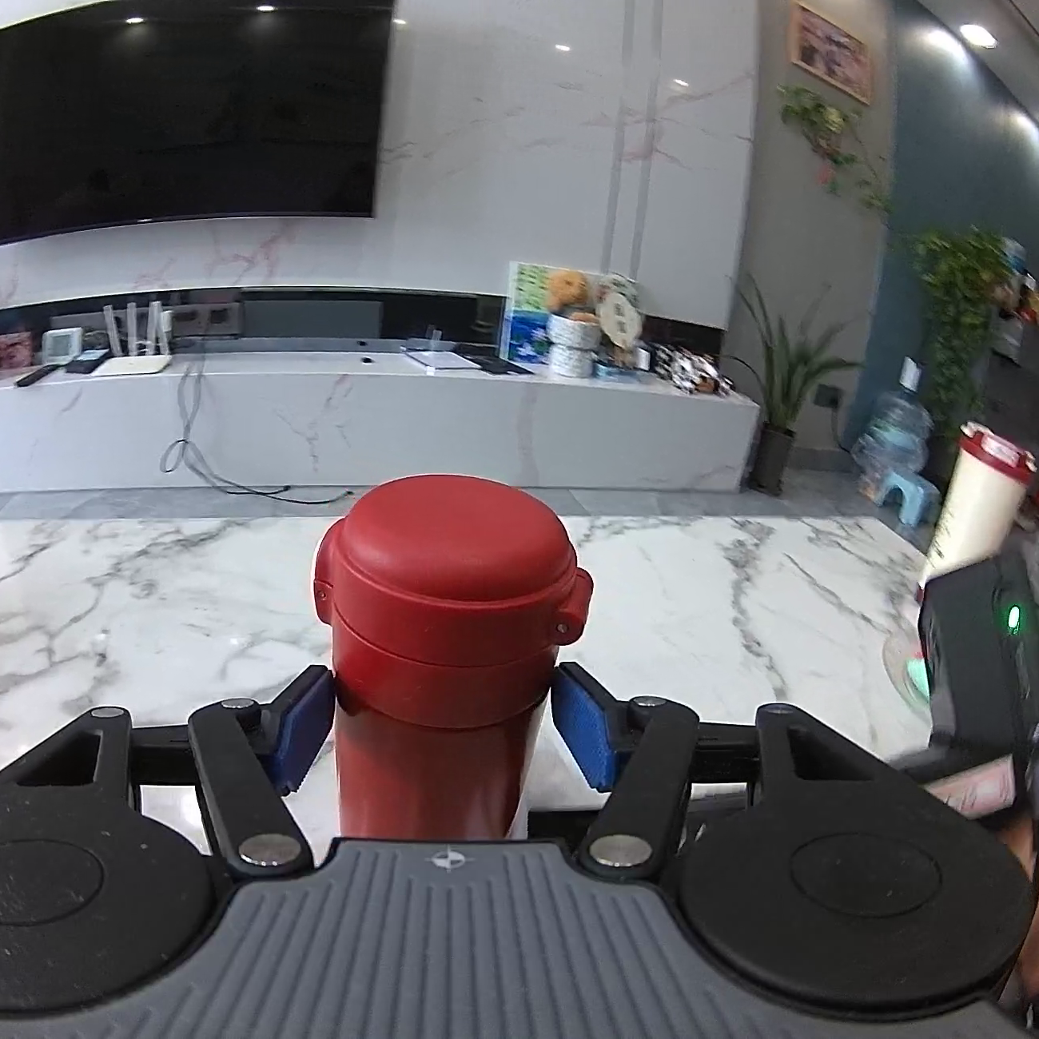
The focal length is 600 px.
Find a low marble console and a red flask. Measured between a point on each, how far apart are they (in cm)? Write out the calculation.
Low marble console: at (308, 419), depth ≈ 146.4 cm
Red flask: at (451, 586), depth ≈ 11.8 cm
Offset in the image plane ≈ 46.0 cm
Depth offset = 146.4 − 11.8 = 134.6 cm
Straight-line distance = √(offset in the image plane² + depth offset²) = √(46.0² + 134.6²) = 142.2 cm
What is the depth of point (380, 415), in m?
1.496
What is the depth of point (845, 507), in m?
1.849
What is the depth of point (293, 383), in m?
1.413
